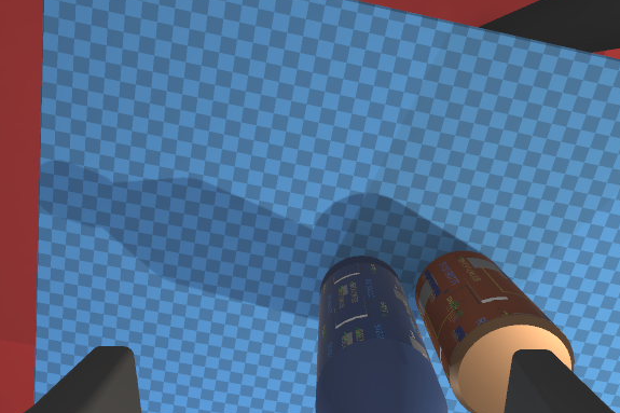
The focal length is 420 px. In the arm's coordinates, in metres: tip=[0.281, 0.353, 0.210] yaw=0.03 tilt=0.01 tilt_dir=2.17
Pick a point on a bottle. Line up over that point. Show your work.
Bottle: at (374, 372)
Going straight down, the gripper lands at: (326, 177)
Offset right in the picture ≈ 0.025 m
Offset up in the picture ≈ -0.069 m
Picture right, in the arm's axes = (cos(yaw), sin(yaw)) = (cos(0.03), sin(0.03)) = (1.000, 0.030)
Picture up, in the arm's axes = (-sin(yaw), cos(yaw)) = (-0.030, 1.000)
Move = offset right × picture right + offset up × picture up = 0.025 × (1.000, 0.030) + (-0.069) × (-0.030, 1.000) = (0.027, -0.068) m
Target = tip + move = (0.281, 0.353) + (0.027, -0.068) = (0.308, 0.285) m
Distance to move = √(0.027² + (-0.068)²) = 0.073 m
Lined up already (within 0.02 m)? 0.073 ≥ 0.02, so no
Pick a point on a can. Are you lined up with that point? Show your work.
Can: at (481, 328)
Going straight down, the gripper lands at: (326, 177)
Offset right in the picture ≈ 0.090 m
Offset up in the picture ≈ -0.067 m
Picture right, in the arm's axes = (cos(yaw), sin(yaw)) = (cos(0.03), sin(0.03)) = (1.000, 0.030)
Picture up, in the arm's axes = (-sin(yaw), cos(yaw)) = (-0.030, 1.000)
Move = offset right × picture right + offset up × picture up = 0.090 × (1.000, 0.030) + (-0.067) × (-0.030, 1.000) = (0.092, -0.064) m
Target = tip + move = (0.281, 0.353) + (0.092, -0.064) = (0.373, 0.289) m
Distance to move = √(0.092² + (-0.064)²) = 0.112 m
Lined up (within 0.02 m)? 0.112 ≥ 0.02, so no
